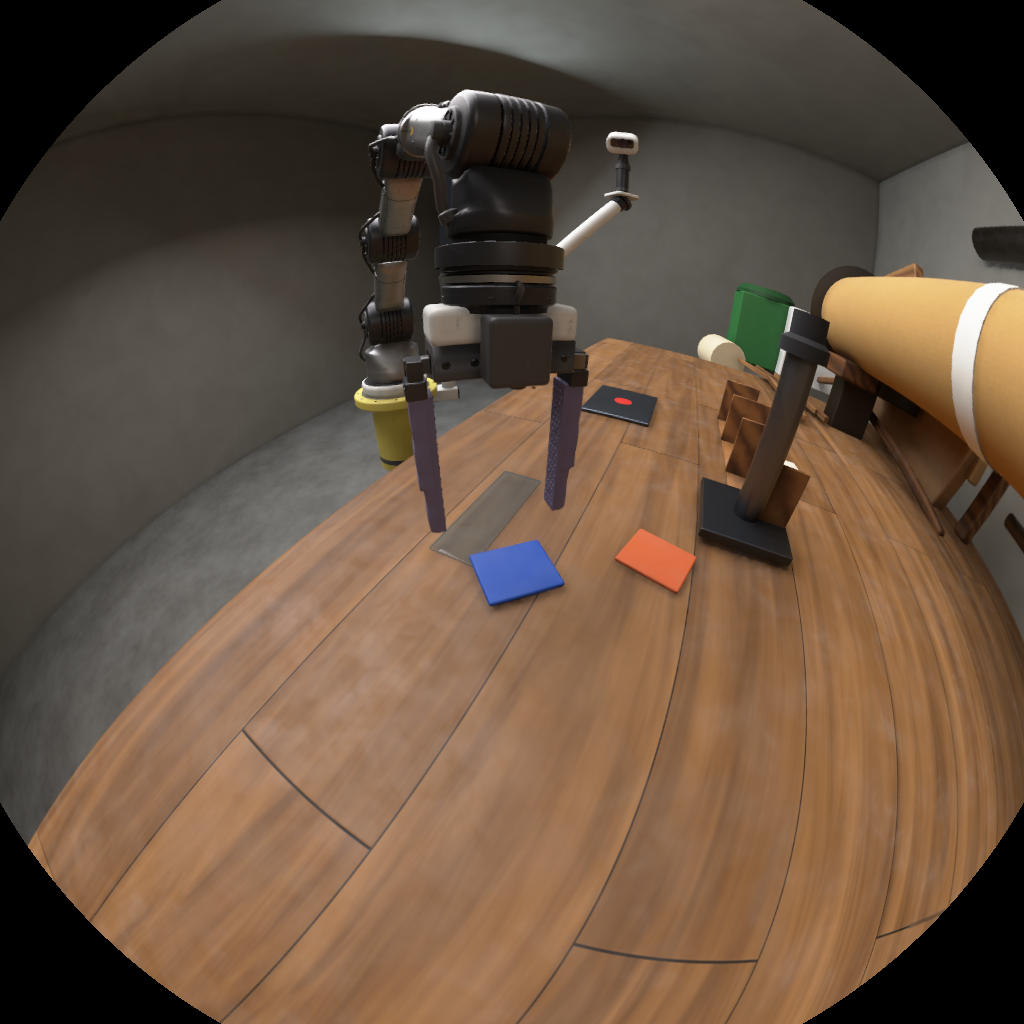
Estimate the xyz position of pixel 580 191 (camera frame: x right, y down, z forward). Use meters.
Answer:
(0.605, -2.831, 2.189)

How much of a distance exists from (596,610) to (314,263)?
334.5 cm

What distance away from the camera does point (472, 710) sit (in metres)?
0.21

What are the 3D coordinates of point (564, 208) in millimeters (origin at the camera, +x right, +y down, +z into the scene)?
(472, -2730, 2348)

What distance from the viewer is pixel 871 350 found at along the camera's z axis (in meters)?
0.46

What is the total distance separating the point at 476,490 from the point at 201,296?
273.9 centimetres

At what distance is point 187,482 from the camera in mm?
1832

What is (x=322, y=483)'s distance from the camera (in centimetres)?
196.7

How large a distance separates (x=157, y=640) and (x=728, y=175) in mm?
4781

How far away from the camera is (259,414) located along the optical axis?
228.1 centimetres

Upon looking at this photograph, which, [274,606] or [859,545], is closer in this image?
[274,606]

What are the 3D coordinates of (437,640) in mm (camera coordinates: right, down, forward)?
(-57, 99, 257)

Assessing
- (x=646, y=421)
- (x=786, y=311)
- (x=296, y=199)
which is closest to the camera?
(x=646, y=421)

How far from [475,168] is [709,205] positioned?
3322 millimetres

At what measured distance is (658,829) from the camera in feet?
0.46

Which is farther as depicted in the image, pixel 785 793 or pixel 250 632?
pixel 250 632

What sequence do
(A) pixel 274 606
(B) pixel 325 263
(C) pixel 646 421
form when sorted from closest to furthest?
(A) pixel 274 606 < (C) pixel 646 421 < (B) pixel 325 263

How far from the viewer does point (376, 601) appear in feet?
0.93

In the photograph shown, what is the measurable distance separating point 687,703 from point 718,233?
335.7 centimetres

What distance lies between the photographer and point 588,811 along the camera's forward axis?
0.514 feet

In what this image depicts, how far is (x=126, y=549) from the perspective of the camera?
1.36m

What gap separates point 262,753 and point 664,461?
22.52 inches

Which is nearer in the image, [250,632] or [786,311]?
[250,632]
